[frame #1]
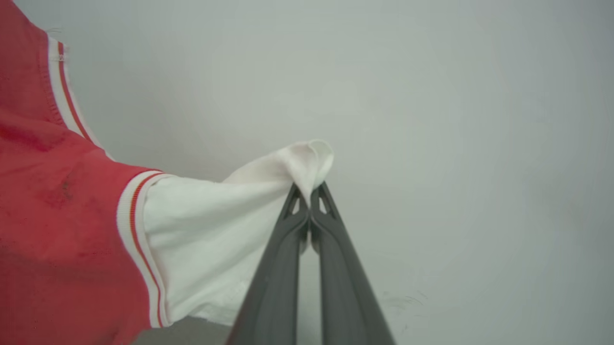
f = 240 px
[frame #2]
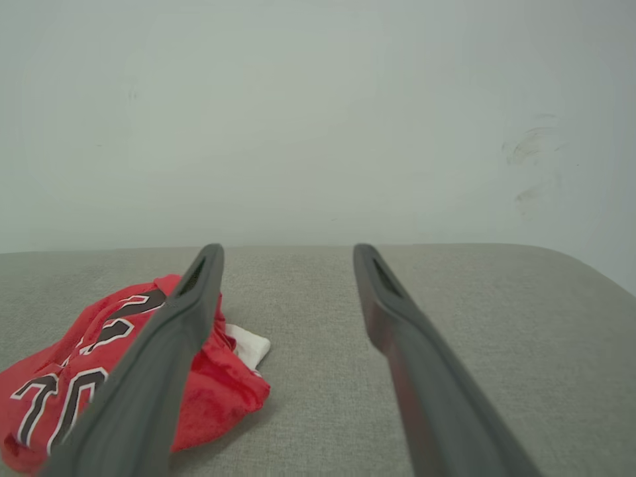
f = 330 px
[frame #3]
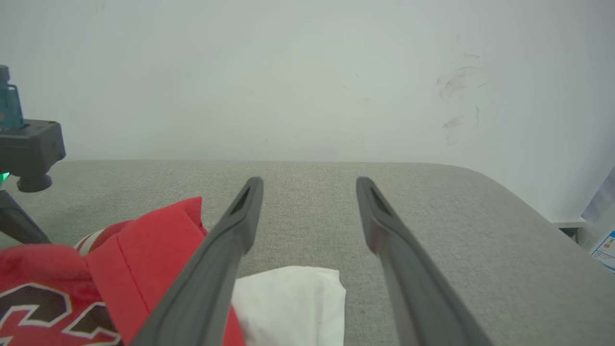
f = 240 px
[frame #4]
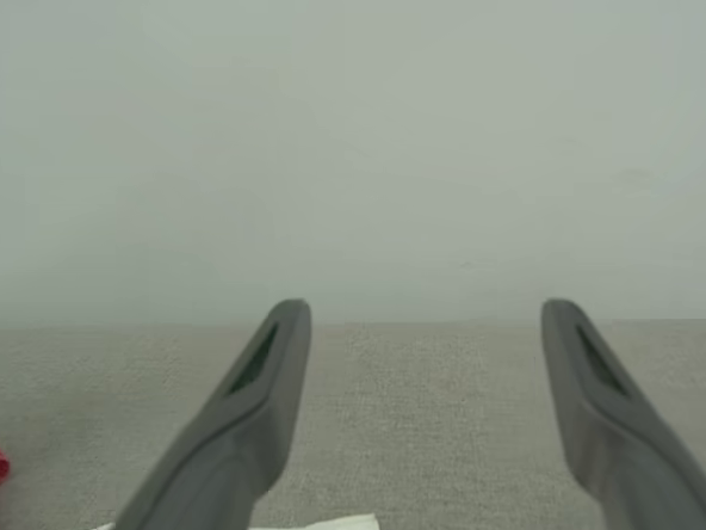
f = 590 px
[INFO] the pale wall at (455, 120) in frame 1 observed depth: 14 inches
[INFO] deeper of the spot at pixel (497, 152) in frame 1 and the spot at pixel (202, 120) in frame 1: the spot at pixel (202, 120) in frame 1
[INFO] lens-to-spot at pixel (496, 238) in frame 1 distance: 16 inches
